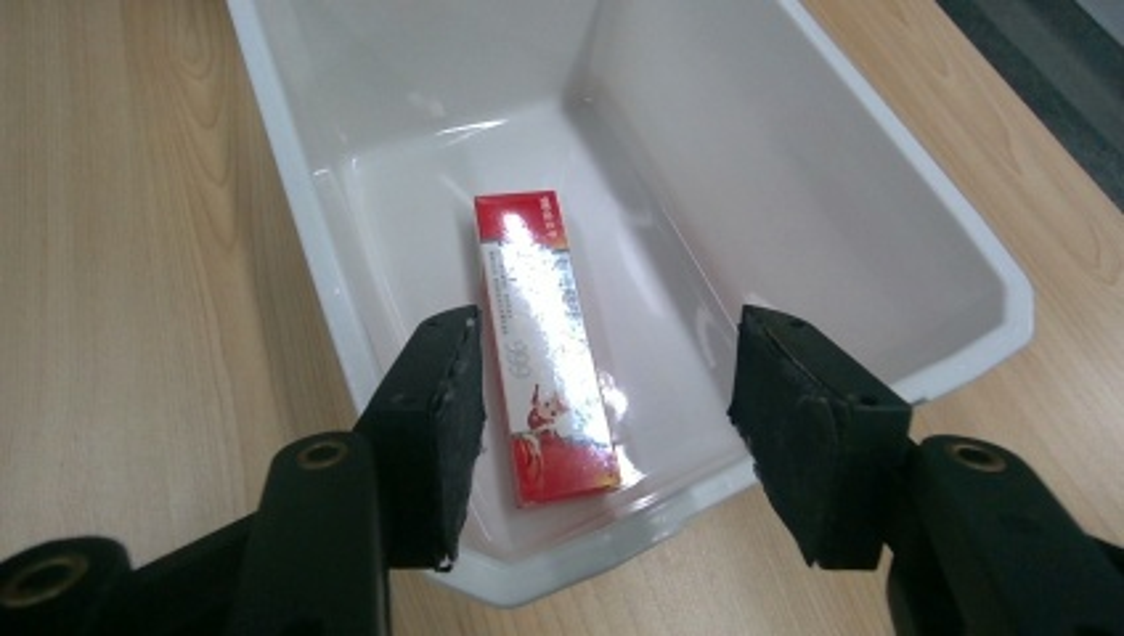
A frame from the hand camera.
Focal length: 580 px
How far would I have to move to get from the red box located at (547,345) to the bin located at (740,160) in a straight line? (Unit: centimetres)
=> 11.8 cm
Can you tell whether the red box is broader than 2 cm? Answer yes or no.
=> Yes
